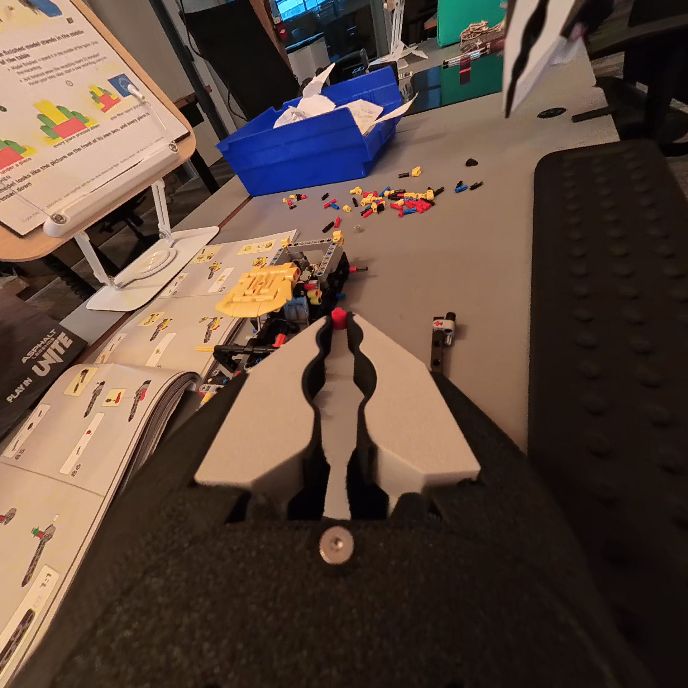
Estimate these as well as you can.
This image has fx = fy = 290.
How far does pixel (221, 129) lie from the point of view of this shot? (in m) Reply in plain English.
From where the picture was taken, pixel (221, 129) is about 0.711 m away.
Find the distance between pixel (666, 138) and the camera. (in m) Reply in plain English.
Measured from the camera, pixel (666, 138) is 0.755 m away.
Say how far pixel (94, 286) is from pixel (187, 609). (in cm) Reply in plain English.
Measured point to point, pixel (94, 286) and pixel (187, 609) are 292.1 cm apart.
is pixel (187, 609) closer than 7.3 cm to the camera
Yes.
